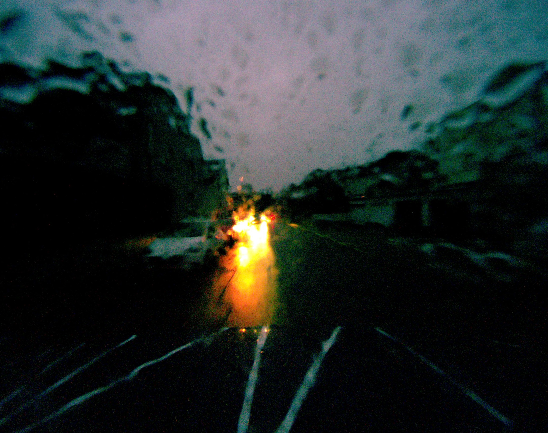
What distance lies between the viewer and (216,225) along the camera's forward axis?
841 centimetres

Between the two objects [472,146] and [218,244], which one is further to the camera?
[472,146]

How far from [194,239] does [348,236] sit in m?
11.0

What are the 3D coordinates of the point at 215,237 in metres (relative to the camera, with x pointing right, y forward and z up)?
(-2.10, 7.60, -0.73)

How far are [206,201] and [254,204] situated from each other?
50352mm

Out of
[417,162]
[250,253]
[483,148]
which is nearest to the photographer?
[250,253]

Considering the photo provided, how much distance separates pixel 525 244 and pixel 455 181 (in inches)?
855

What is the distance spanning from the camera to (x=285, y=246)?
11.3 m

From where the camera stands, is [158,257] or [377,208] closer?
[158,257]

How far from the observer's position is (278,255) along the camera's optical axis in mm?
9195

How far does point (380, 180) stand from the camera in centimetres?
2911

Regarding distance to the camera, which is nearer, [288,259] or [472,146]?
[288,259]

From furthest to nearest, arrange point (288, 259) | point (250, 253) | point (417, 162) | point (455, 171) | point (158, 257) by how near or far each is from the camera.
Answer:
1. point (417, 162)
2. point (455, 171)
3. point (250, 253)
4. point (288, 259)
5. point (158, 257)

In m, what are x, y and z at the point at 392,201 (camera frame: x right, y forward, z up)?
(9.29, 17.76, 1.14)

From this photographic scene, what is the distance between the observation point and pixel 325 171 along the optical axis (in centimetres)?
4868

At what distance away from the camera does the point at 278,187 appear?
5387cm

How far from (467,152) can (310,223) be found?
15.5 meters

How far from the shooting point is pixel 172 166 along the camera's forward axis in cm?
1411

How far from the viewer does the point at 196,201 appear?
18530 millimetres

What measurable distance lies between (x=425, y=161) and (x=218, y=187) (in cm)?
2611

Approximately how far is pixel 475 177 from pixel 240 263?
75.8 ft

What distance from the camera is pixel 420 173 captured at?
27.0 metres

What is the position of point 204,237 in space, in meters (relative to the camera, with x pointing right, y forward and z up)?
(-2.13, 6.53, -0.64)
